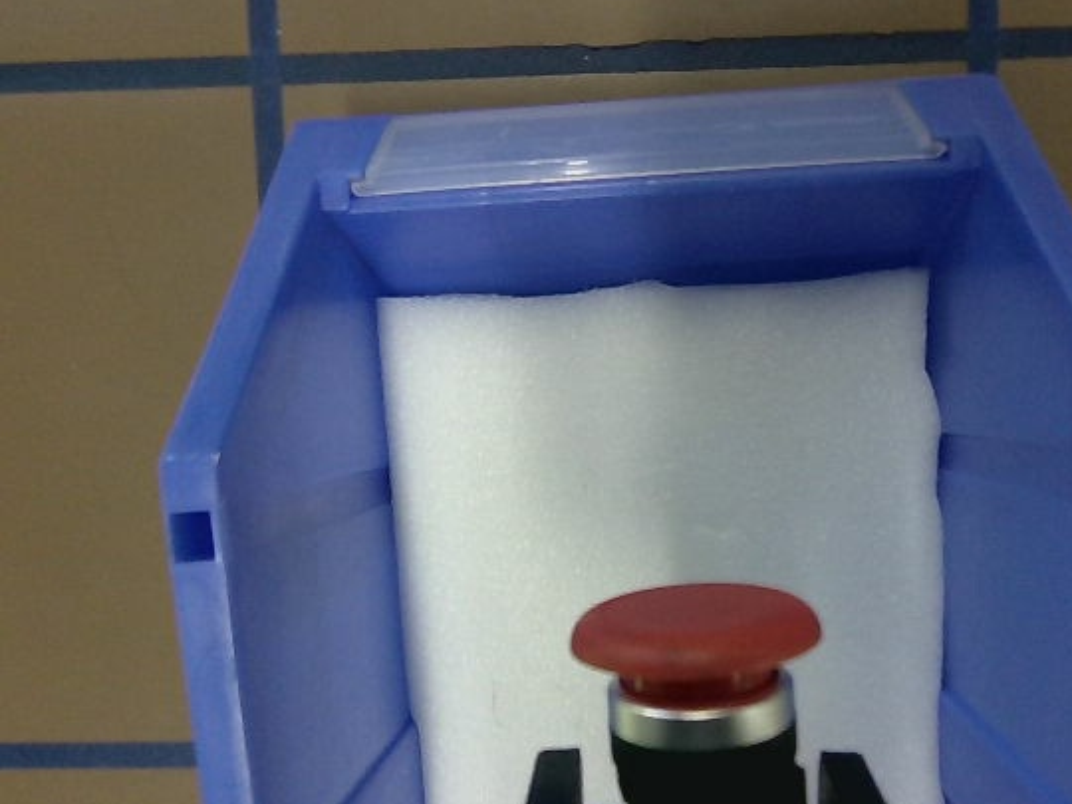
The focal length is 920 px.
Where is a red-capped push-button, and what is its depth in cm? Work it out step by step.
Pixel: (685, 646)
Endpoints: (572, 646), (812, 646)
Apparent span = 812 - 572 = 240 px
True span ~ 3.7 cm
Depth = focal length * true span / apparent span = 920 * 3.7 / 240 = 14.2 cm
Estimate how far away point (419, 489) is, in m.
0.288
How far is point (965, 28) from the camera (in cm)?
30.6
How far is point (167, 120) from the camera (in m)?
0.310
